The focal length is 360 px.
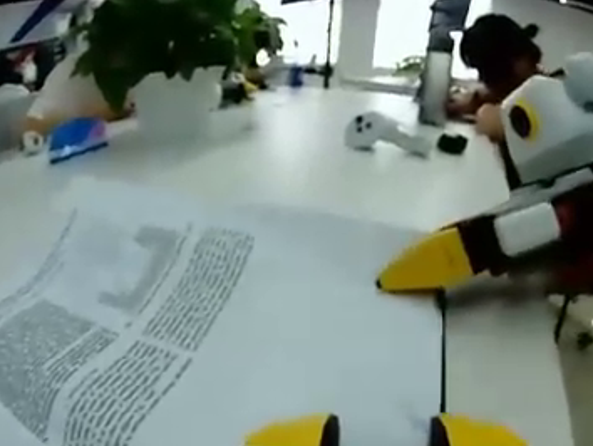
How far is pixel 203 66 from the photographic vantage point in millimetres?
533

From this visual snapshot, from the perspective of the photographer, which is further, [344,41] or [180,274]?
[344,41]

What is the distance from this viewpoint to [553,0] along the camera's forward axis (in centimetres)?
340.3

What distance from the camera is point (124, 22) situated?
446 mm

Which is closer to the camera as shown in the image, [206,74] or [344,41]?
[206,74]

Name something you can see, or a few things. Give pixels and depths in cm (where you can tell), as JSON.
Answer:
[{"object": "blue box", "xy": [74, 126]}, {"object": "potted plant", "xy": [171, 27], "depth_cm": 45.7}, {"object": "white controller", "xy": [386, 124], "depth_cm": 50.0}, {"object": "person", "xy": [495, 46], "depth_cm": 66.2}, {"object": "bound document", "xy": [111, 331], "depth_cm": 16.2}]

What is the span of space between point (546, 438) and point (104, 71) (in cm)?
65.9

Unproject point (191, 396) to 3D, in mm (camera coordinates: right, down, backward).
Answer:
(-46, 67, -127)

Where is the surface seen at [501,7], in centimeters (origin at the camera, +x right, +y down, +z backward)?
(264.7, -324.1, -378.0)

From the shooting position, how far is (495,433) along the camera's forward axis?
7.7 centimetres

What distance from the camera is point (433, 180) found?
39.8 cm

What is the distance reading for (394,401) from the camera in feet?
0.400

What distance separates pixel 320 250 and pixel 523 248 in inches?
4.74

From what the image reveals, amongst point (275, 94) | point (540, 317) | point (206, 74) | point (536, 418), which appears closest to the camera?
point (536, 418)

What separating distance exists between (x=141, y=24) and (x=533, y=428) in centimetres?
62.9

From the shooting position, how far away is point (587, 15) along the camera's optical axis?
3211 millimetres

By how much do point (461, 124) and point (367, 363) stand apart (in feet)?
2.870

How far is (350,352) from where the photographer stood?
148 mm
